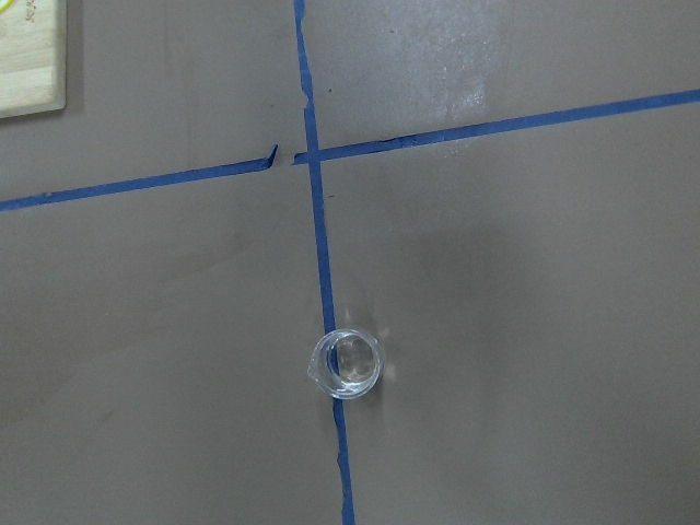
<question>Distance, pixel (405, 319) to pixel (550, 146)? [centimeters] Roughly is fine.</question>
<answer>Approx. 19 centimeters</answer>
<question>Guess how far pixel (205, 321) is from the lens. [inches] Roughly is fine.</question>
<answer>Approx. 18 inches</answer>
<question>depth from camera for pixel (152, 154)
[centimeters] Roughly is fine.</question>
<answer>Approx. 47 centimeters</answer>
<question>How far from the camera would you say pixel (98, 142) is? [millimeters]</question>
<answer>Approx. 479 millimeters</answer>
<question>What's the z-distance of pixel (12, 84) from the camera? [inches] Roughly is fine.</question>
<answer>Approx. 19 inches</answer>
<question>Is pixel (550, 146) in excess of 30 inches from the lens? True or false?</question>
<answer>False</answer>
